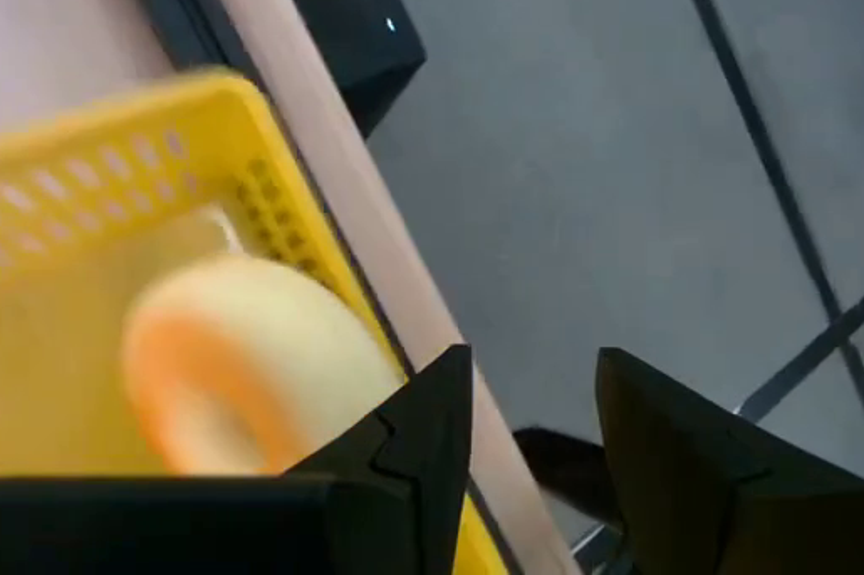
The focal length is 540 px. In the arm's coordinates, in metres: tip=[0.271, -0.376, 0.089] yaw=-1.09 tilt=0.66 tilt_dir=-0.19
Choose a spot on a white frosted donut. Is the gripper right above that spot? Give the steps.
White frosted donut: pixel (259, 371)
Going straight down, the gripper lands at: (398, 362)
Offset right in the picture ≈ -0.050 m
Offset up in the picture ≈ -0.001 m
Picture right, in the arm's axes = (cos(yaw), sin(yaw)) = (cos(-1.09), sin(-1.09)) = (0.462, -0.887)
Picture up, in the arm's axes = (-sin(yaw), cos(yaw)) = (0.887, 0.462)
Move = offset right × picture right + offset up × picture up = -0.050 × (0.462, -0.887) + (-0.001) × (0.887, 0.462) = (-0.024, 0.044) m
Target = tip + move = (0.271, -0.376) + (-0.024, 0.044) = (0.247, -0.332) m
Distance to move = √((-0.024)² + 0.044²) = 0.050 m
Lined up (within 0.02 m)? 0.050 ≥ 0.02, so no
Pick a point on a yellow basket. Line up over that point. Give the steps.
Yellow basket: pixel (103, 196)
Going straight down, the gripper lands at: (398, 362)
Offset right in the picture ≈ -0.089 m
Offset up in the picture ≈ 0.044 m
Picture right, in the arm's axes = (cos(yaw), sin(yaw)) = (cos(-1.09), sin(-1.09)) = (0.462, -0.887)
Picture up, in the arm's axes = (-sin(yaw), cos(yaw)) = (0.887, 0.462)
Move = offset right × picture right + offset up × picture up = -0.089 × (0.462, -0.887) + 0.044 × (0.887, 0.462) = (-0.002, 0.099) m
Target = tip + move = (0.271, -0.376) + (-0.002, 0.099) = (0.269, -0.277) m
Distance to move = √((-0.002)² + 0.099²) = 0.099 m
Lined up before moving (within 0.02 m)? 0.099 ≥ 0.02, so no
